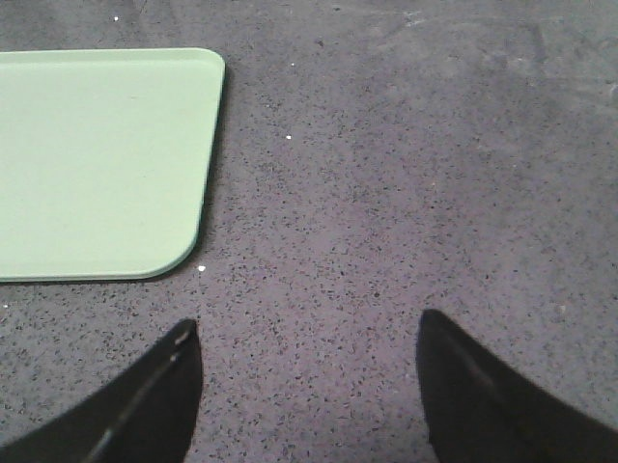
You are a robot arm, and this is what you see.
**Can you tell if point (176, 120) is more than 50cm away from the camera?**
No.

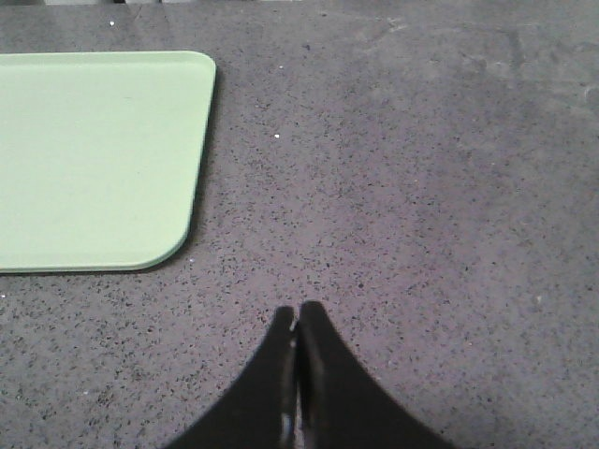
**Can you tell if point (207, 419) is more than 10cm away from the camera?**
No.

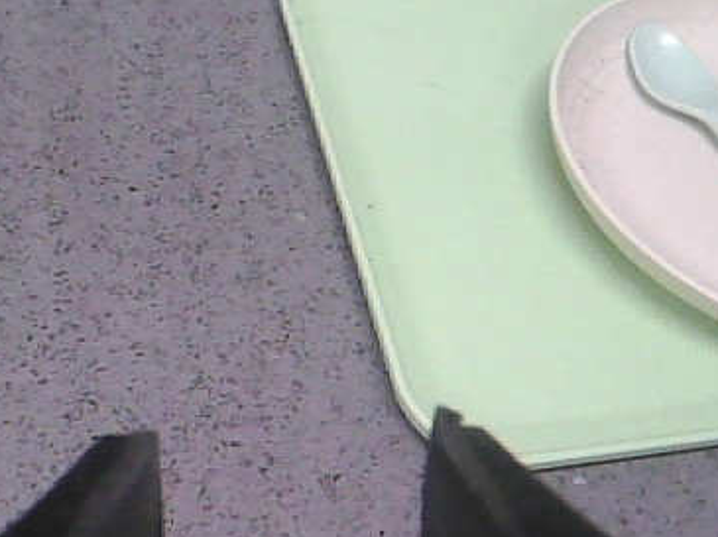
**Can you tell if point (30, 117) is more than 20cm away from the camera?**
Yes.

